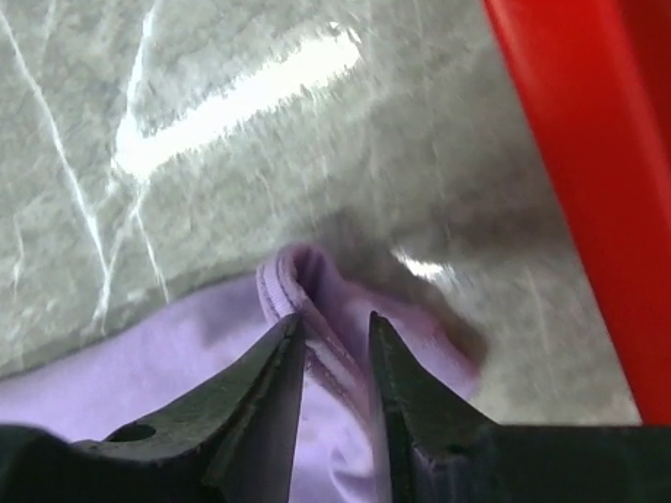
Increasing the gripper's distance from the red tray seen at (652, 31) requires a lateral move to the left.
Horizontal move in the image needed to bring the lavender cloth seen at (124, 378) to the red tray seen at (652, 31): right.
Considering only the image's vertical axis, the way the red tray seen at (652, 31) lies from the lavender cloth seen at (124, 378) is up.
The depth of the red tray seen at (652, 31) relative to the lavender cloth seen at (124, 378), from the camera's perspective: closer.
